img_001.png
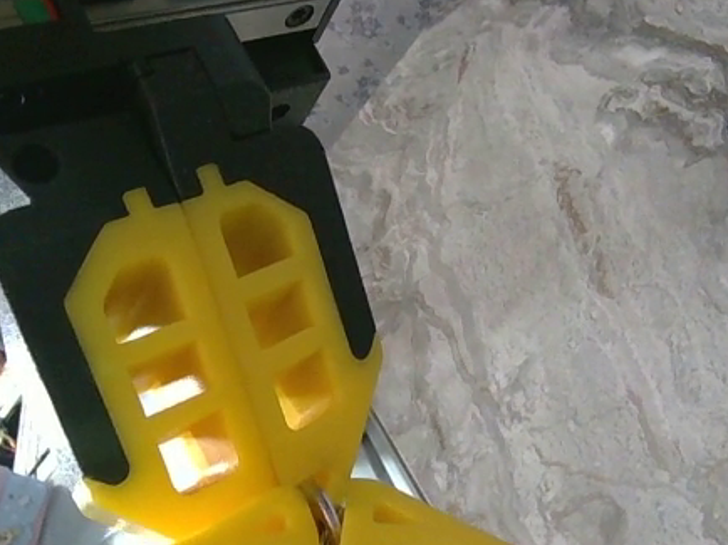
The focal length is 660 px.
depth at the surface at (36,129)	8.7 centimeters
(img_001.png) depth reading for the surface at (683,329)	34.8 centimeters
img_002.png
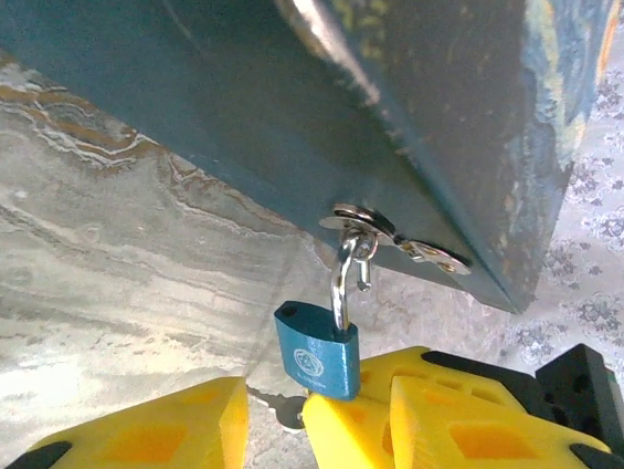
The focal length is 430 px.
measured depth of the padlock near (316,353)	11.6 centimeters
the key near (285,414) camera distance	18.3 centimeters
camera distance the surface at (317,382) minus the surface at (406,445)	4.5 centimeters
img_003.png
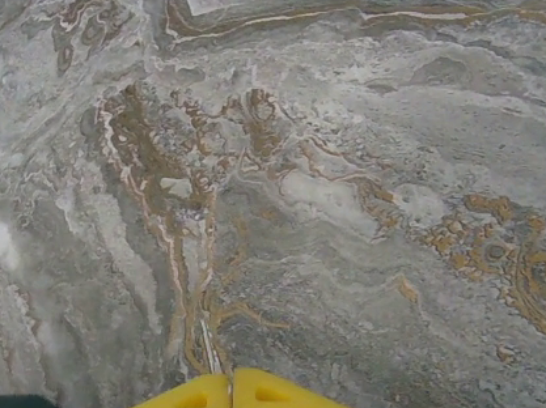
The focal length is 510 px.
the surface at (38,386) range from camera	20.1 centimeters
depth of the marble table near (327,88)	19.3 centimeters
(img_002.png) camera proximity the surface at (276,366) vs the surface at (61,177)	the surface at (61,177)
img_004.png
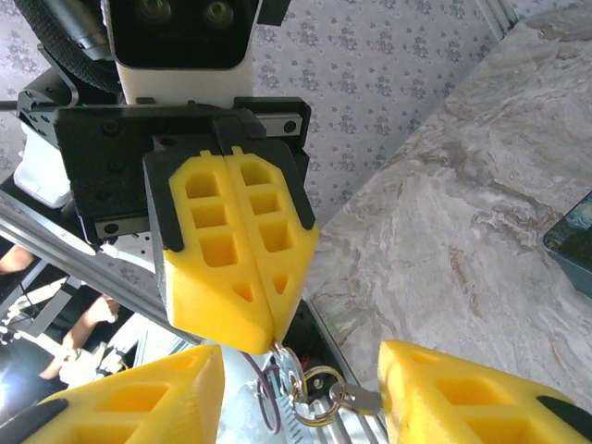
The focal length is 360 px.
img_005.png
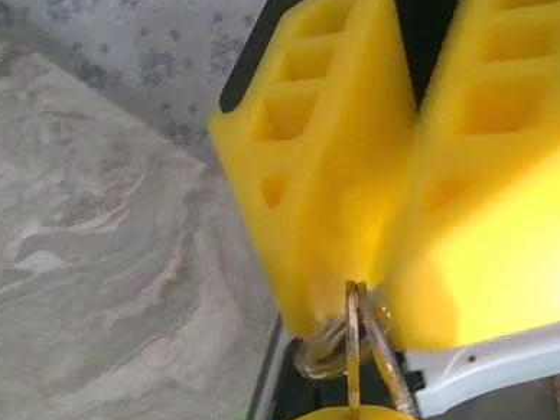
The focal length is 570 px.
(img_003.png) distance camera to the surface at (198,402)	8.0 centimeters
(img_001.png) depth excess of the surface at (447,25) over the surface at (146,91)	58.6 centimeters
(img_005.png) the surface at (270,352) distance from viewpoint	52.9 centimeters
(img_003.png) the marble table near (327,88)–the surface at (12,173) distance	16.4 centimeters
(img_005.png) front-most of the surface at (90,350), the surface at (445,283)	the surface at (445,283)
